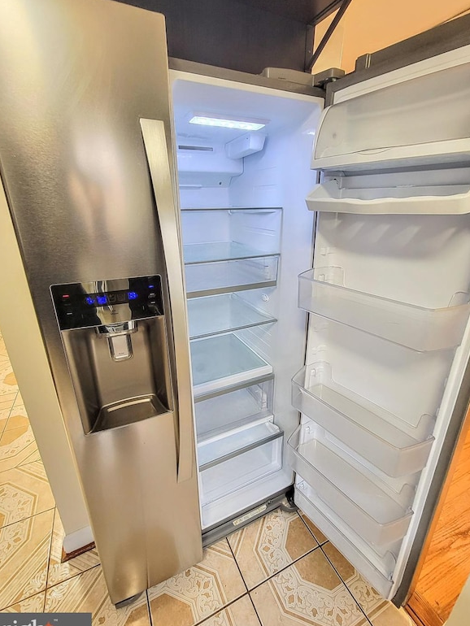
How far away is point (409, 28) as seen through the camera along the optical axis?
1.56 metres

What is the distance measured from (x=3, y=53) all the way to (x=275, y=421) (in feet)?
5.04

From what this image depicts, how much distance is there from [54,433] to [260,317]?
962 mm

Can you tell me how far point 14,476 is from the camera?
165 cm

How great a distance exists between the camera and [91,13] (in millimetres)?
539

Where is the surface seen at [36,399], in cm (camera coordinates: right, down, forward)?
(-70, 30, 104)

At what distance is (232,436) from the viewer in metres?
1.48

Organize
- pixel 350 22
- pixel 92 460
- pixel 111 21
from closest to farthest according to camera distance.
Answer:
1. pixel 111 21
2. pixel 92 460
3. pixel 350 22

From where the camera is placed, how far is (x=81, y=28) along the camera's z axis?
54 centimetres

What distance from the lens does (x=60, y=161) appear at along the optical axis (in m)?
0.60

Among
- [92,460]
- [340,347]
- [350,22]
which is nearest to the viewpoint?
[92,460]

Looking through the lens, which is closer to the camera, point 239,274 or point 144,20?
point 144,20

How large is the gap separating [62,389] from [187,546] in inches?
33.5

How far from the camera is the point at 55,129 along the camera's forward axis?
579mm

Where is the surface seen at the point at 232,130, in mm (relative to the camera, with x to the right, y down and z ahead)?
(-10, -703, 1082)

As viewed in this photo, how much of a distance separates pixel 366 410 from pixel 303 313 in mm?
401

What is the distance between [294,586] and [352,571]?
0.82 ft

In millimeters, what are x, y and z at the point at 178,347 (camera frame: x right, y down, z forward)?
(-157, 94, 813)

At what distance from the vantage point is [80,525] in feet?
4.20

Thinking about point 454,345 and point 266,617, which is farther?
point 266,617

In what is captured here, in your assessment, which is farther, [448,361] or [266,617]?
[266,617]

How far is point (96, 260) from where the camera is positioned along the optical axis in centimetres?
69

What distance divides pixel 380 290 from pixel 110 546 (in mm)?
1200
